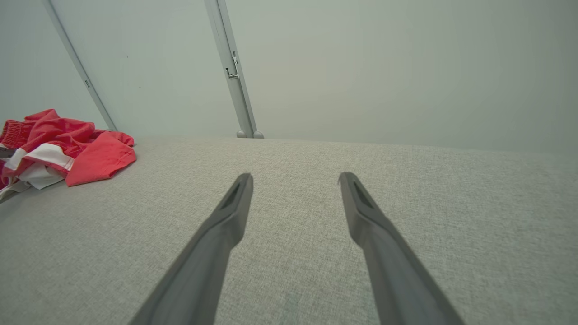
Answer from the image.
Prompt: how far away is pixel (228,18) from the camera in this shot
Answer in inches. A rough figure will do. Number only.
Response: 23

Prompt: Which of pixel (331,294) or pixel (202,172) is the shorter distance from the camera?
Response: pixel (331,294)

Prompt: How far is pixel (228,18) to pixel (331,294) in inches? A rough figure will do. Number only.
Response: 27

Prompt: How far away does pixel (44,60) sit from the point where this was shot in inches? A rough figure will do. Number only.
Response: 34

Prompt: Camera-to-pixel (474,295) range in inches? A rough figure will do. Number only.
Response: 5

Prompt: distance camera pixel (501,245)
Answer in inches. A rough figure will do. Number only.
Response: 6

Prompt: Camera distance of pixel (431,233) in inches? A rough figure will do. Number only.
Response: 6

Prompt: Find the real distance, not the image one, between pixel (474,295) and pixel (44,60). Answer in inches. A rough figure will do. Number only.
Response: 57

